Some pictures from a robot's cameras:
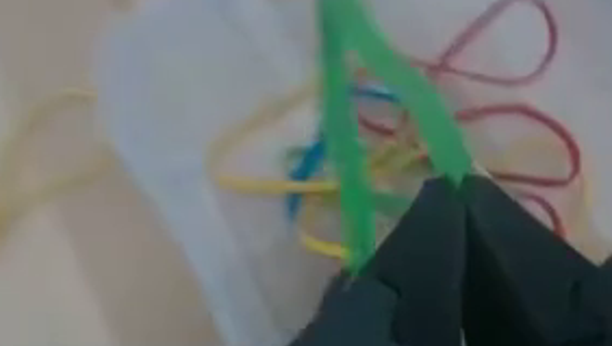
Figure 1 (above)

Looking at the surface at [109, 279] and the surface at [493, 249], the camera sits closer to the surface at [493, 249].
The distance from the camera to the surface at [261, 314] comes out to 23.6 cm.
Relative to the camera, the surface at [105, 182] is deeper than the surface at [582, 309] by 17.4 cm.
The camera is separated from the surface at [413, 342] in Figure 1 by 6.2 cm.
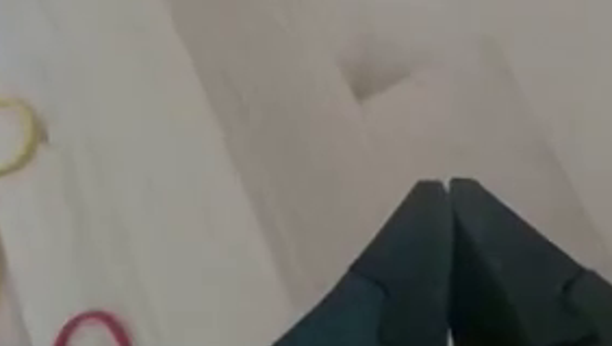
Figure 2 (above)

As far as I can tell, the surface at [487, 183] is 21.2 cm from the camera.
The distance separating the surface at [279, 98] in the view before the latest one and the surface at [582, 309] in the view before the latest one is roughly 18.9 cm.
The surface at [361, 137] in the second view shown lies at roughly 22.7 cm from the camera.
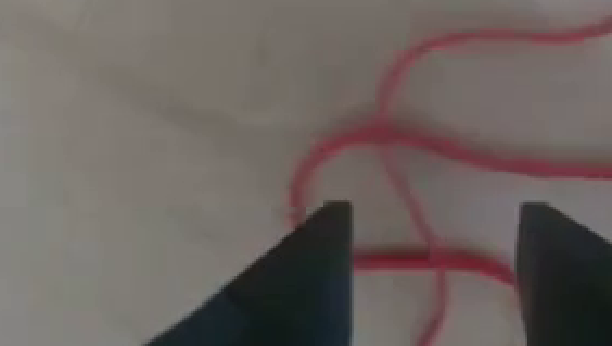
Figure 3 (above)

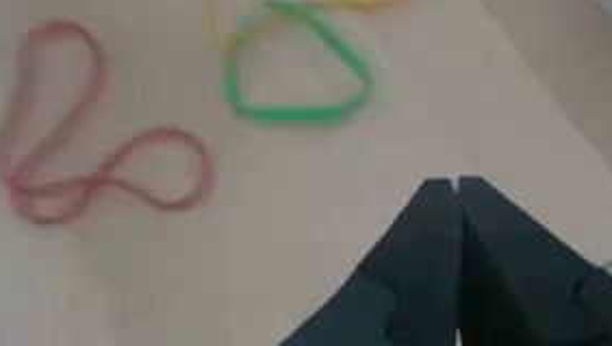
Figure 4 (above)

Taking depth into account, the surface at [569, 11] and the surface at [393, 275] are 25.6 cm apart.
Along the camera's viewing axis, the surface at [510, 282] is 7.2 cm out.
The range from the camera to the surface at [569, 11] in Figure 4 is 29.3 cm.
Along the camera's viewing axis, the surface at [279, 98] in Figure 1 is 24.7 cm out.
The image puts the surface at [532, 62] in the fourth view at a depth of 28.6 cm.
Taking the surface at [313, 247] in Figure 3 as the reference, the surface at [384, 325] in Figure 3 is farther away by 6.5 cm.
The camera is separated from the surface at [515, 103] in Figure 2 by 21.2 cm.
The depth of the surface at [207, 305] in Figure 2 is 23.8 cm.
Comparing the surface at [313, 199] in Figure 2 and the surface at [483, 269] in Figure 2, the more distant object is the surface at [313, 199] in Figure 2.
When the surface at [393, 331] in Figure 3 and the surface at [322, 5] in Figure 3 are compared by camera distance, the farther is the surface at [393, 331] in Figure 3.
